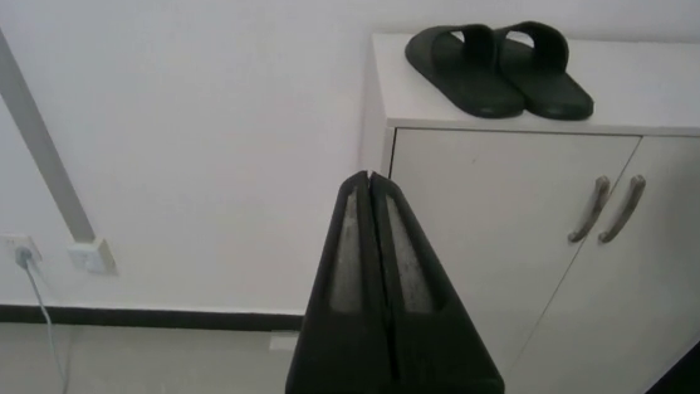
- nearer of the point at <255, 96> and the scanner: Not in this picture
